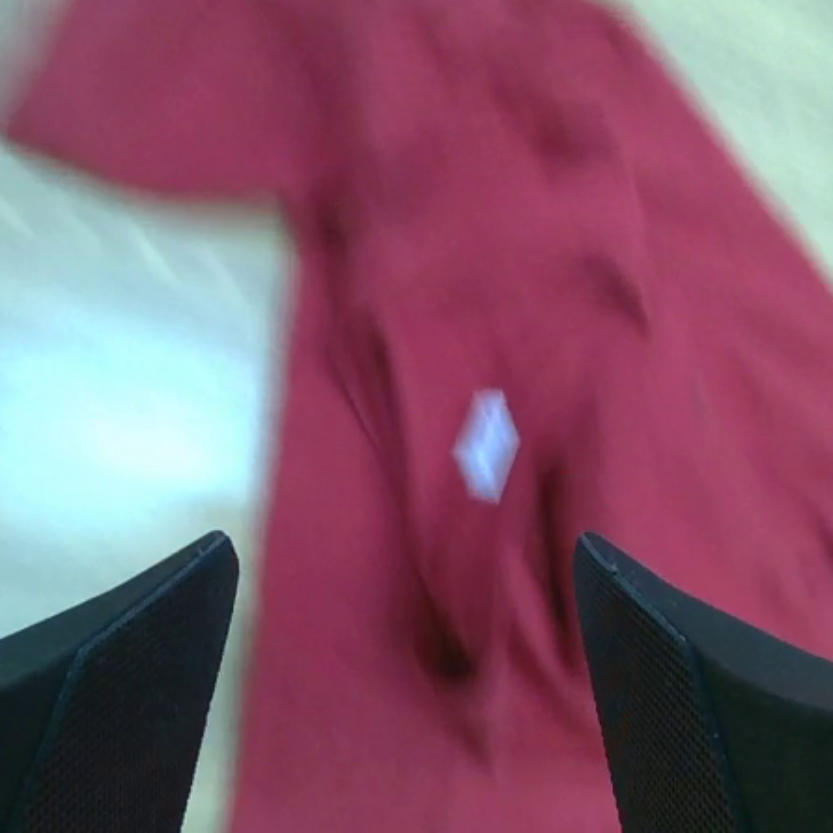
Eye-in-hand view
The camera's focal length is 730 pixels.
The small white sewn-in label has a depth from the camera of 28.7 centimeters.
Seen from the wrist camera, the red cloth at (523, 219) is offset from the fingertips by 4.5 centimeters to the right.
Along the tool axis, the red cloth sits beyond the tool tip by 18.8 centimeters.
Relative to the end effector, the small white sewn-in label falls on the right.
